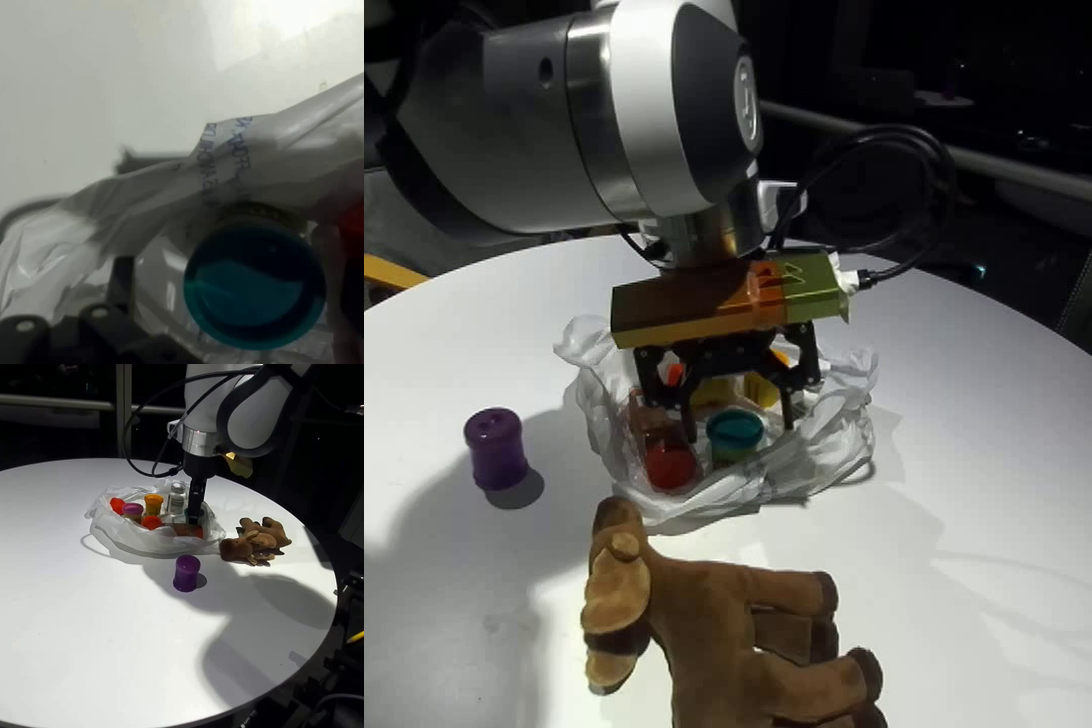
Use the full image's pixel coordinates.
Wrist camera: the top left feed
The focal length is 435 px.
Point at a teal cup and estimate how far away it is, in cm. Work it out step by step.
Location: (254, 291)
Opposite edges: (187, 308), (319, 263)
Size in pixels = √((319 − 187)² + (308 − 263)²) = 139 px
True size ≈ 5.1 cm
Distance from the camera = focal length × true size / size in pixels = 435 × 5.1 / 139 = 16.0 cm
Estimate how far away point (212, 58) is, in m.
0.191
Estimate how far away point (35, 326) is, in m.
0.109
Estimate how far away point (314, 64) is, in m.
0.183
